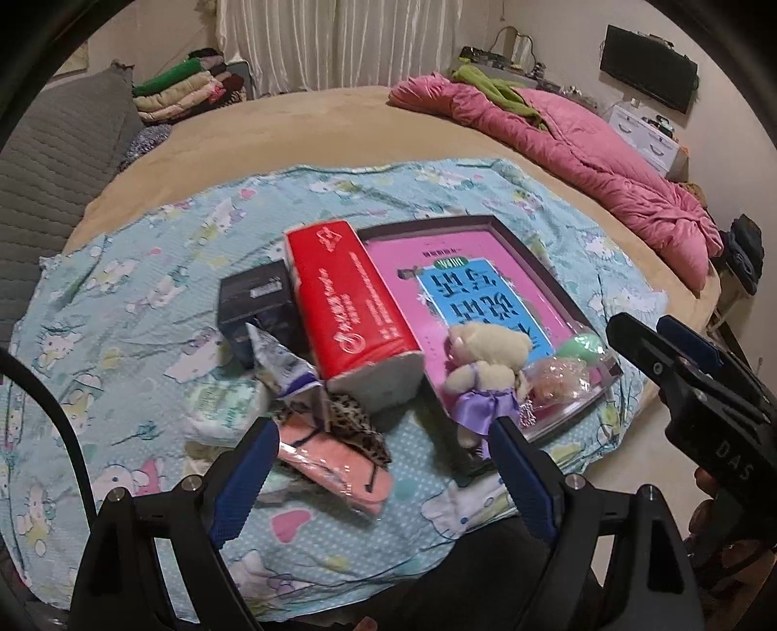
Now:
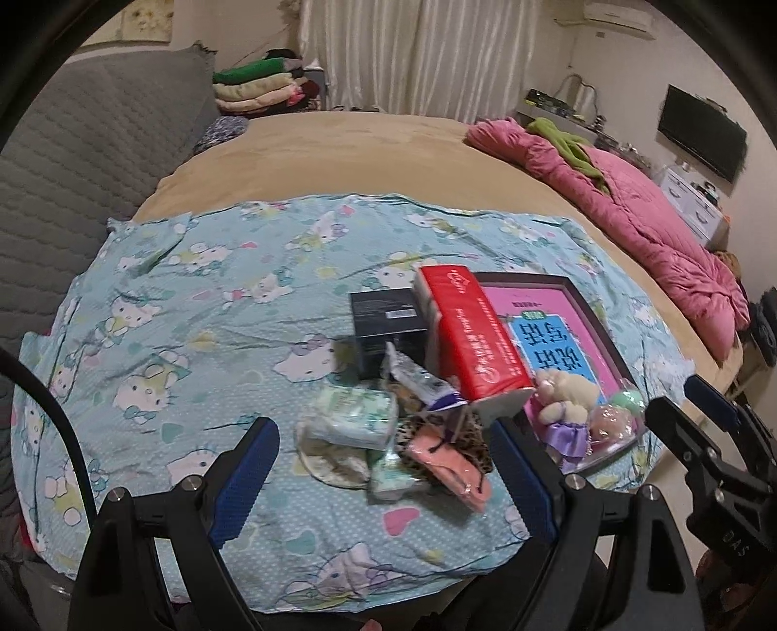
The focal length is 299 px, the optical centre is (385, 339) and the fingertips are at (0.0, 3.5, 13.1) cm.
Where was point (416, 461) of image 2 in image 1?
[280, 458]
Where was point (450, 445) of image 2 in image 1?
[326, 435]
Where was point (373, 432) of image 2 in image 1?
[230, 429]
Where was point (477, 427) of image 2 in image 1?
[348, 411]
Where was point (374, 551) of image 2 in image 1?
[268, 560]
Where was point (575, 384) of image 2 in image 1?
[488, 338]
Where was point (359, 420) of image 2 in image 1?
[219, 417]
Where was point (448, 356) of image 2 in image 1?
[308, 328]
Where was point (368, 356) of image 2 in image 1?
[240, 343]
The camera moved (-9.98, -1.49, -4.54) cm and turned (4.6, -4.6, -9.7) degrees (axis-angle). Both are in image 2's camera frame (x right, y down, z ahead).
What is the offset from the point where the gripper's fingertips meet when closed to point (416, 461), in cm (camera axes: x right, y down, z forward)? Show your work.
Match in image 1: (280, 458)
Lens distortion: too large to triangulate
Depth by eye: about 24.3 cm
Right of the camera: about 2.7 cm
Down from the camera: about 10.6 cm
Offset = (right, down, depth) - fingertips = (2.7, 10.6, 24.3) - (0.0, 3.5, 13.1) = (2.7, 7.1, 11.2) cm
Between the fingers? no
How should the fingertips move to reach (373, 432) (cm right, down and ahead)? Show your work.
Match in image 1: (230, 429)
Lens distortion: too large to triangulate
Depth by eye: about 24.3 cm
Right of the camera: about -1.0 cm
Down from the camera: about 7.8 cm
Offset = (right, down, depth) - fingertips = (-1.0, 7.8, 24.3) - (0.0, 3.5, 13.1) = (-1.0, 4.3, 11.2) cm
Between the fingers? no
